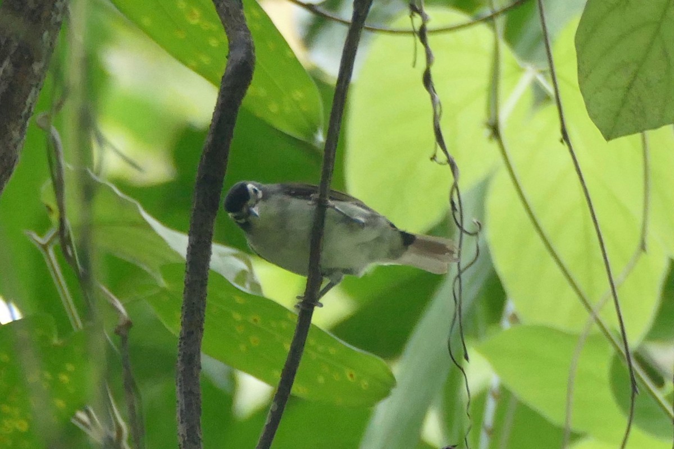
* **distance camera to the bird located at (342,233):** 24.5 inches
